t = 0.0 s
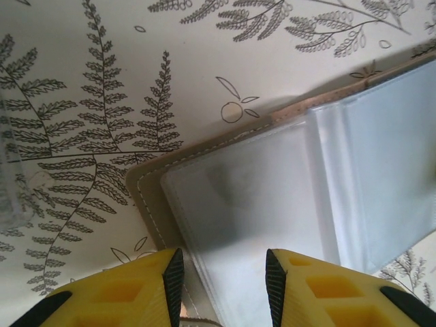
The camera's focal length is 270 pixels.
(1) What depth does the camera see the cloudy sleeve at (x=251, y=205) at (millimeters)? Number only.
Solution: 110
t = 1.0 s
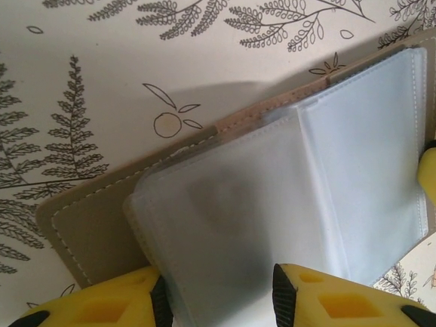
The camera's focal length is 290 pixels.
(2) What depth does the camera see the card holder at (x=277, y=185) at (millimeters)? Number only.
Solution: 100
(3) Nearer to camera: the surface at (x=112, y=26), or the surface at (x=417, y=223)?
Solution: surface at (x=112, y=26)
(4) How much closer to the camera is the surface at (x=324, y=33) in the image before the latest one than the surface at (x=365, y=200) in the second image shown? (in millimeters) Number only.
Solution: 20
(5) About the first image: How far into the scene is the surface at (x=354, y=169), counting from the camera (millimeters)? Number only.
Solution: 119
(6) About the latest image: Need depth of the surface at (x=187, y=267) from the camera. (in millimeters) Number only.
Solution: 90
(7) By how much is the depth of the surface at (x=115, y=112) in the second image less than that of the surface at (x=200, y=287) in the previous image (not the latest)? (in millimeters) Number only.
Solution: 27
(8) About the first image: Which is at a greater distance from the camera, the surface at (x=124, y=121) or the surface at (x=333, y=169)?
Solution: surface at (x=333, y=169)
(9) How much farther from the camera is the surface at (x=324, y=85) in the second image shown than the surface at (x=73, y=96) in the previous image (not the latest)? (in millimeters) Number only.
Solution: 28
